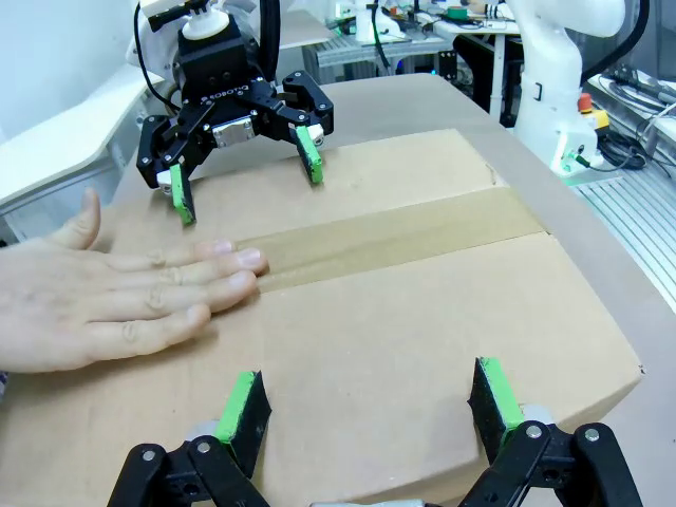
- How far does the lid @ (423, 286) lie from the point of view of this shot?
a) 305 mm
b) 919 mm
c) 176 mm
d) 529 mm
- c
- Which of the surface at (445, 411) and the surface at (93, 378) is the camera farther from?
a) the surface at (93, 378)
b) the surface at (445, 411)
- a
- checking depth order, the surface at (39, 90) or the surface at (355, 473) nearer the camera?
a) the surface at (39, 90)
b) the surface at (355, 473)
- b
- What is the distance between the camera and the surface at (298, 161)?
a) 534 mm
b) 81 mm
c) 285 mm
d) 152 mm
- c
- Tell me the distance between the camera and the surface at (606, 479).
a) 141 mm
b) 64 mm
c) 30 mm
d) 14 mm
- b
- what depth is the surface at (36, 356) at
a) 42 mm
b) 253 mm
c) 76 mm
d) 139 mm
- d
